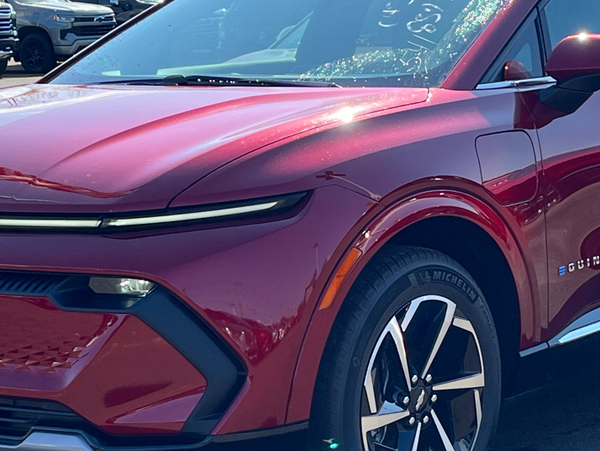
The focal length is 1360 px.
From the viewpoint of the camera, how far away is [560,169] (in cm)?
409

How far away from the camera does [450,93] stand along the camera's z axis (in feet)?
13.0

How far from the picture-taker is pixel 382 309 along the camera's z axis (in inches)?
140

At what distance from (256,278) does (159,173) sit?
0.34m

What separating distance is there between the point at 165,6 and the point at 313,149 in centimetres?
198

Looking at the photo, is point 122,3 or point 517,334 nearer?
point 517,334

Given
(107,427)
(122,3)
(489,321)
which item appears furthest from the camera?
(122,3)

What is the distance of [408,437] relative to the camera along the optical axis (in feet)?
12.2

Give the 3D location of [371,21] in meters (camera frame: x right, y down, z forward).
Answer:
(0.23, -0.65, 4.40)

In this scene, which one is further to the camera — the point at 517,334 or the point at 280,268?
the point at 517,334

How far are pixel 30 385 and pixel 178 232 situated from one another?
505mm

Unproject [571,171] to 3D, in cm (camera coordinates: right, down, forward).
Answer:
(82, -16, 412)

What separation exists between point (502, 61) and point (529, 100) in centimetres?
15

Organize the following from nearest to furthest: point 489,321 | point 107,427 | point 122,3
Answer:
point 107,427
point 489,321
point 122,3

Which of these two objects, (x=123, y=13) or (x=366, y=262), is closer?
(x=366, y=262)

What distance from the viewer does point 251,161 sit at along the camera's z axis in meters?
3.36

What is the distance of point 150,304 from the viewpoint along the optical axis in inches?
125

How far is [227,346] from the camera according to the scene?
3.25 metres

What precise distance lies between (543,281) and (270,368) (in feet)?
3.70

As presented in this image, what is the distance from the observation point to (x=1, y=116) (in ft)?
12.8

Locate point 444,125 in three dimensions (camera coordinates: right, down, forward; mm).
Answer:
(404, -279, 3827)

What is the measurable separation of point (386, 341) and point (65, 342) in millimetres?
881

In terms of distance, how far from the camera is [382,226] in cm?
354
